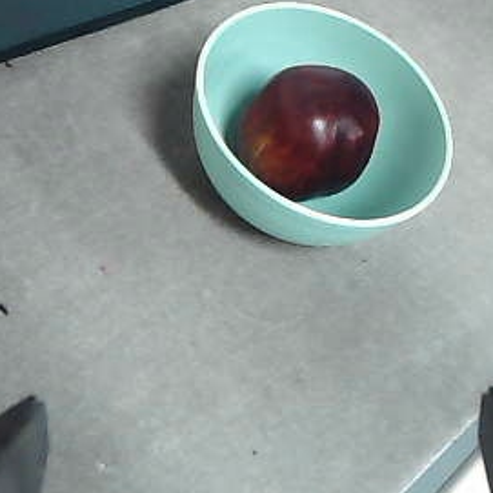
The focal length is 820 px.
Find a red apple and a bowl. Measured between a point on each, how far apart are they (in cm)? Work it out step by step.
Red apple: at (311, 124), depth ≈ 35.0 cm
Bowl: at (266, 39), depth ≈ 39.3 cm
Offset in the image plane ≈ 5.0 cm
Depth offset = 39.3 − 35.0 = 4.3 cm
Distance = √(offset in the image plane² + depth offset²) = √(5.0² + 4.3²) = 6.6 cm
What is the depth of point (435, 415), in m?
0.364
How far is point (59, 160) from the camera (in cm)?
36.4
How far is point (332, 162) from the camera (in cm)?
35.7
